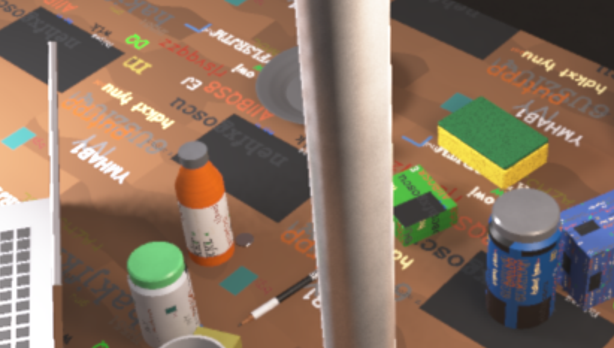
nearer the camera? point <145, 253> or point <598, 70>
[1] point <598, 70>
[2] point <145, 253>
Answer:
[2]
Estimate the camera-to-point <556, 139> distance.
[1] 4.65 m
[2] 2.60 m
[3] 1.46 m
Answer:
[3]
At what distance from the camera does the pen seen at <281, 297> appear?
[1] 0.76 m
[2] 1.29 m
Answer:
[2]
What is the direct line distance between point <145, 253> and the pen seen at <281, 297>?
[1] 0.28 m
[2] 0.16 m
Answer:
[2]
